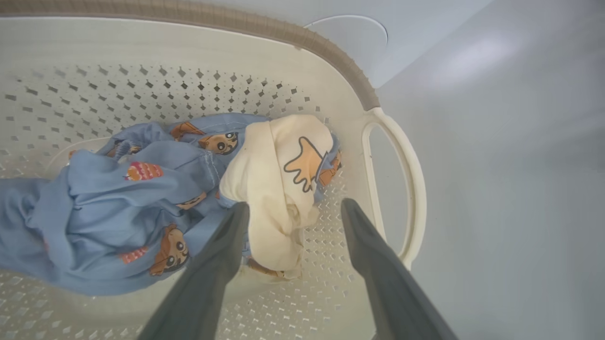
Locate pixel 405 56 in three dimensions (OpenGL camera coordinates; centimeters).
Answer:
(11.4, 14.1, -25.3)

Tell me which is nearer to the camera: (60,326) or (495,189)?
(60,326)

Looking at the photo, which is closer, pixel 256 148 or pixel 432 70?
pixel 256 148

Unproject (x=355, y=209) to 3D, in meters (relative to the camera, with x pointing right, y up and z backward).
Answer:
(0.021, -0.011, -0.094)

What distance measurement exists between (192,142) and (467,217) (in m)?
0.44

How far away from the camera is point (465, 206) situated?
0.40m

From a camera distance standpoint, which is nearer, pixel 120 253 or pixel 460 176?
pixel 120 253

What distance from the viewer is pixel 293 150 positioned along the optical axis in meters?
0.15

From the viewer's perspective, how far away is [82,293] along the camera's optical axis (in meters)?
0.16

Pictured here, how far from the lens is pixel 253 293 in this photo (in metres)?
0.24

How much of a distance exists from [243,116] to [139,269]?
157 mm

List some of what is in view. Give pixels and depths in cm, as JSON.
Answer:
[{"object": "clothes", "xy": [117, 208], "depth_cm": 14.1}, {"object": "basket", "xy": [142, 80], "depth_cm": 16.7}]

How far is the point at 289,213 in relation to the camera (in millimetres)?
174

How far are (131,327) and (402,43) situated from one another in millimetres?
375

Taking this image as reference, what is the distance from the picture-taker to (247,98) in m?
0.21

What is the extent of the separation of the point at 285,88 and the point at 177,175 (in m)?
0.11

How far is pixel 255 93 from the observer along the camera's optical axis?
20.1 centimetres

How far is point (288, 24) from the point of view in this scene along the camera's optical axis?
15.3cm
